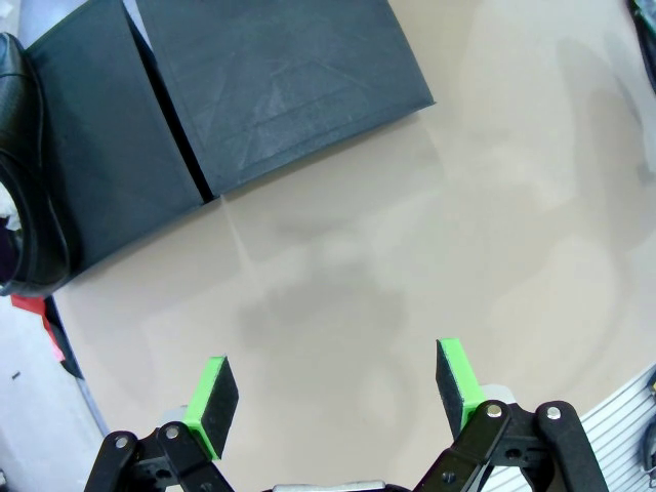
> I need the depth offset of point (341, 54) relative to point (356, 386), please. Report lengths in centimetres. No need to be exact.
-7 cm
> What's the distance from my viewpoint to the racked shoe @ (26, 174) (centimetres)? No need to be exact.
23 cm
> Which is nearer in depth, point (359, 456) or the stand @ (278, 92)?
the stand @ (278, 92)
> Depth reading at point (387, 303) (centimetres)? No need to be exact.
37 cm
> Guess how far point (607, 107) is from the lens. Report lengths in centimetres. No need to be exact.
37 cm
